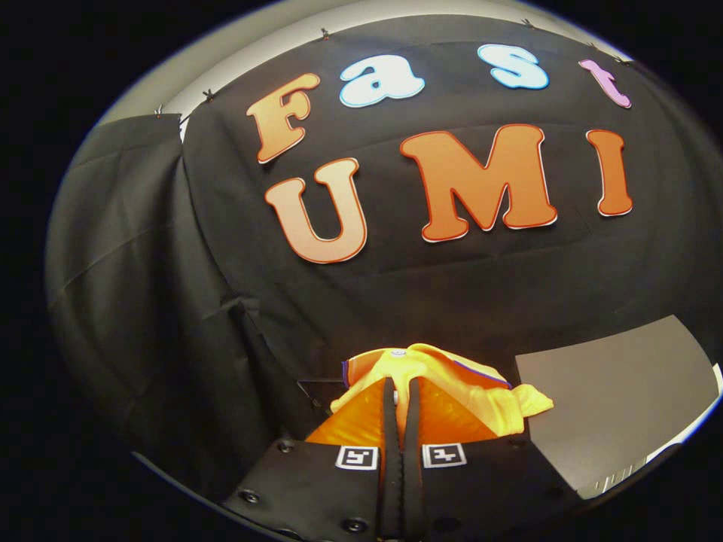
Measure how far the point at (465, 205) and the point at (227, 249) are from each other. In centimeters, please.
Approximately 82.8cm.
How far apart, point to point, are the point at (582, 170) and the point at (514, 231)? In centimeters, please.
About 30.5cm, straight-line.
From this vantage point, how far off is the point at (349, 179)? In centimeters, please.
64.1cm.
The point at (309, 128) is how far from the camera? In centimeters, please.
Roughly 61.6cm from the viewpoint.
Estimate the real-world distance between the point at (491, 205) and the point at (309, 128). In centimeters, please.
Estimated: 58.5cm.
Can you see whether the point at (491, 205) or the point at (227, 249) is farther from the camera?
That's the point at (227, 249).
